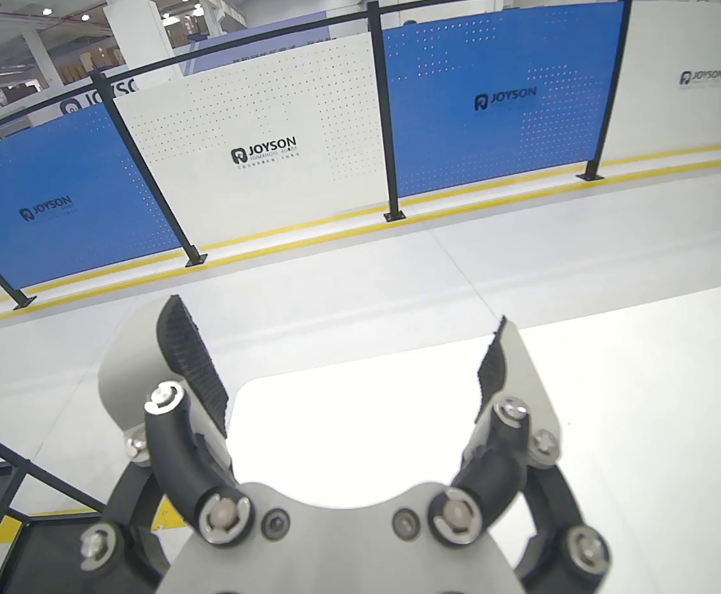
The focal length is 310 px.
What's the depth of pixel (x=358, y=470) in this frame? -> About 0.35 metres
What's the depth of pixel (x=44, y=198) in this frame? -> About 1.80 metres
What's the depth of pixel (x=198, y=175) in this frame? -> About 1.88 metres
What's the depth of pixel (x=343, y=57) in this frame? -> About 1.63 metres
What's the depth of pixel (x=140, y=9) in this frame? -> About 3.15 metres
